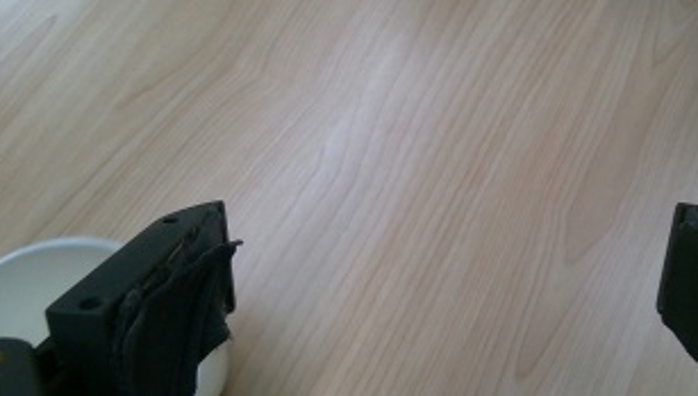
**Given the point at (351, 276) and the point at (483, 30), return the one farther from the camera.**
Probably the point at (483, 30).

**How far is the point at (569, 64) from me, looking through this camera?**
10.2 inches.

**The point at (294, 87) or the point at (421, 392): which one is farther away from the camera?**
I think the point at (294, 87).

